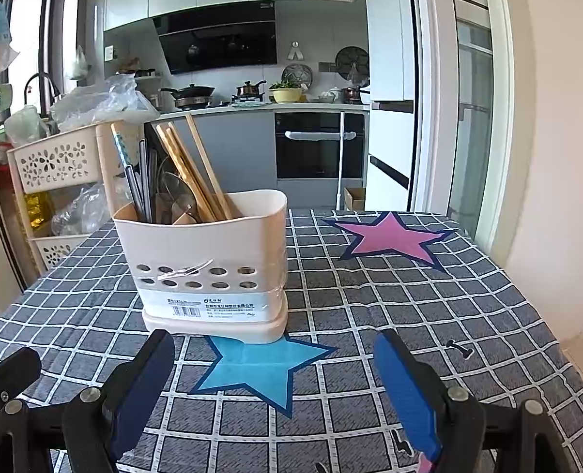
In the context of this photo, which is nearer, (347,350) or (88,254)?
(347,350)

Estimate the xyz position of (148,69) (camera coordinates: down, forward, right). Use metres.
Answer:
(-1.426, 1.999, -1.156)

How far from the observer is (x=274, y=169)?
1.992 metres

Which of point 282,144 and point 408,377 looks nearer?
point 408,377

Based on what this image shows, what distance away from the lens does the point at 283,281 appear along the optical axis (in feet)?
0.899

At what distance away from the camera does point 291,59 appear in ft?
6.990

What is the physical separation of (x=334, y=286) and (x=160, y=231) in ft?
0.733

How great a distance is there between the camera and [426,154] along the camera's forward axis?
0.555 meters

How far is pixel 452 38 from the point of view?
1.437ft

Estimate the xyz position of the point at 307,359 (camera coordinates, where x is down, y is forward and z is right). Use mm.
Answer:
(114, 260, 16)

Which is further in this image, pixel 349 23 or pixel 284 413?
pixel 349 23

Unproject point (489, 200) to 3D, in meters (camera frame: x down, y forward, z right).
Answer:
(-0.086, 0.558, 0.445)

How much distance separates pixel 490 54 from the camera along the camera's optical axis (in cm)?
44.7

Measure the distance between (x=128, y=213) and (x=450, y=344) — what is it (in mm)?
354

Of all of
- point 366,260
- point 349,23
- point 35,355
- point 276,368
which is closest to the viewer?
point 35,355

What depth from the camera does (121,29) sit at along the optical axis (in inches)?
64.16

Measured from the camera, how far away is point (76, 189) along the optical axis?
0.687 meters

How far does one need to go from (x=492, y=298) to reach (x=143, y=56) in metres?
2.758

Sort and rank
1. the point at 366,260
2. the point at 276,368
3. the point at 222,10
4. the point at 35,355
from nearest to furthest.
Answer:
the point at 35,355 → the point at 276,368 → the point at 366,260 → the point at 222,10

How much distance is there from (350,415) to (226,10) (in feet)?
7.738

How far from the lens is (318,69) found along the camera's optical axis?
2183mm

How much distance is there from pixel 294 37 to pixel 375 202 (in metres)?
1.639

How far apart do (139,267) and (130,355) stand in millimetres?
93
